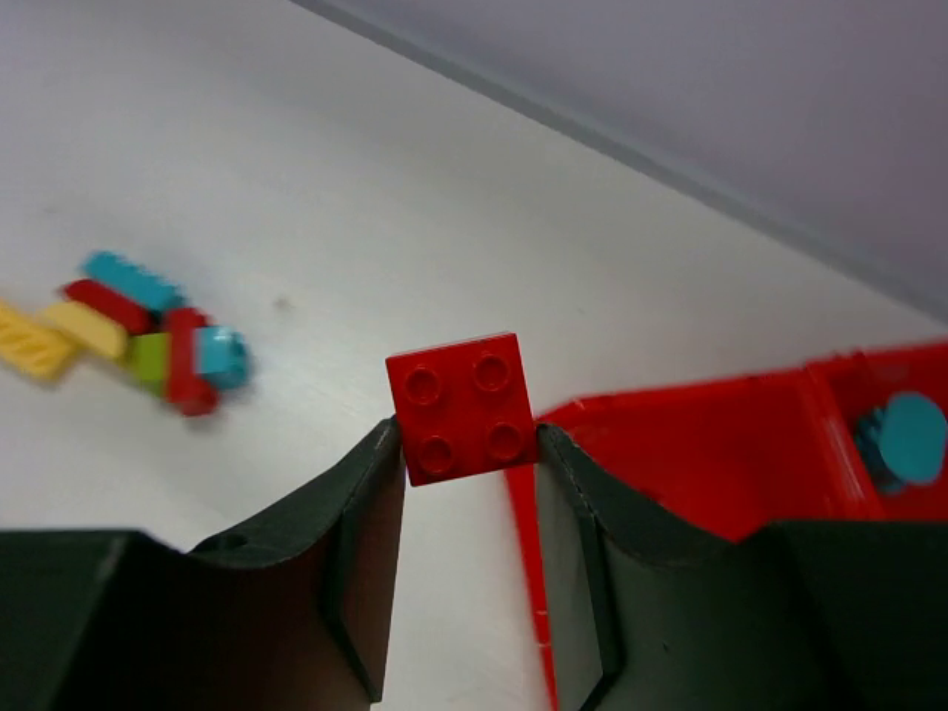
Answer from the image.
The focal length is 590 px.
If the red lego at (x=462, y=403) tows the cyan lego at (x=153, y=292) behind it, which way is the pair heading in the image, right or left?

Right.

If this photo were printed on thin paper and viewed through the back against a light, would the smaller lime brick at (x=150, y=348) appear to the right or left of the red lego at (x=462, y=403)?

Right.

Is the claim 'the red lego at (x=462, y=403) is nearer the camera than the smaller lime brick at (x=150, y=348)' true?

Yes.

